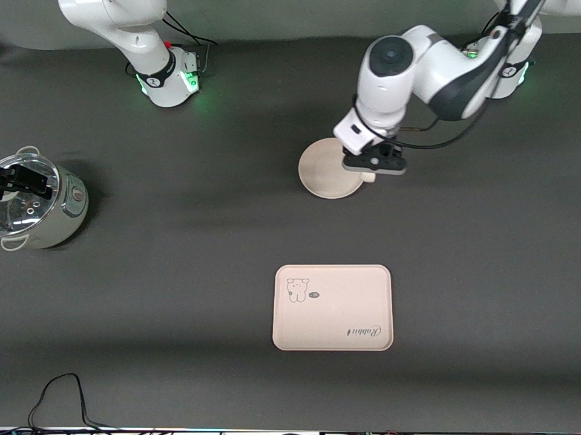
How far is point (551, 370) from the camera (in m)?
0.951
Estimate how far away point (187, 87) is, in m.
1.253
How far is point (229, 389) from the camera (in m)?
0.970
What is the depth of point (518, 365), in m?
0.956
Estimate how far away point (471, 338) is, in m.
0.982
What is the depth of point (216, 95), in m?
1.270
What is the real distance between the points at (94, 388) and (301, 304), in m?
0.554
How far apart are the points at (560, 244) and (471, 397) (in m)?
0.470
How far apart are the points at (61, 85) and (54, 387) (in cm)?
94.6
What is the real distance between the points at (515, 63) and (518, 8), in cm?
56.9
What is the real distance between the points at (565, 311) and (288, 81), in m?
1.024
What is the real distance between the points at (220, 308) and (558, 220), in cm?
94.0
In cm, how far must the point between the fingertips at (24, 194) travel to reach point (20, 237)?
38.6
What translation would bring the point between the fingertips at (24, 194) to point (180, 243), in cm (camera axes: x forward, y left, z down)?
39.6, -13.8, 11.3
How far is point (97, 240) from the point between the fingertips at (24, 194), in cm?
43.6
